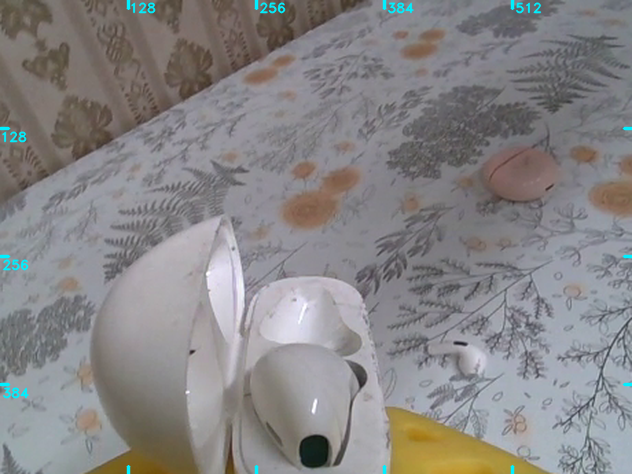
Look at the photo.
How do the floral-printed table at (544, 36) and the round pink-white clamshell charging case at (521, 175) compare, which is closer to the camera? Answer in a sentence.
Comparing the floral-printed table at (544, 36) with the round pink-white clamshell charging case at (521, 175), the nearer to the camera is the round pink-white clamshell charging case.
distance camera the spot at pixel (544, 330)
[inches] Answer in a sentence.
From where the picture was taken, the spot at pixel (544, 330) is about 11.9 inches away.
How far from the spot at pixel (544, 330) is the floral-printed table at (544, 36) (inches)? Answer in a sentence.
The vector from the floral-printed table at (544, 36) to the spot at pixel (544, 330) has a length of 15.5 inches.
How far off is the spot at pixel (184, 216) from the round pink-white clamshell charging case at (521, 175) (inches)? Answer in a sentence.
The real-world distance between the round pink-white clamshell charging case at (521, 175) and the spot at pixel (184, 216) is approximately 10.4 inches.
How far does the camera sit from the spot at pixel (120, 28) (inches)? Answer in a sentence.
The spot at pixel (120, 28) lies at roughly 21.5 inches from the camera.
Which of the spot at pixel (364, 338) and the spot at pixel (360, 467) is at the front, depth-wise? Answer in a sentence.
Of the spot at pixel (364, 338) and the spot at pixel (360, 467), the one in front from the camera's view is the spot at pixel (360, 467).
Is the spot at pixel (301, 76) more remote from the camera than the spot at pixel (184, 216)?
Yep
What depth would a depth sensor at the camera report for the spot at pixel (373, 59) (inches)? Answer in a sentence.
The spot at pixel (373, 59) lies at roughly 23.8 inches from the camera.
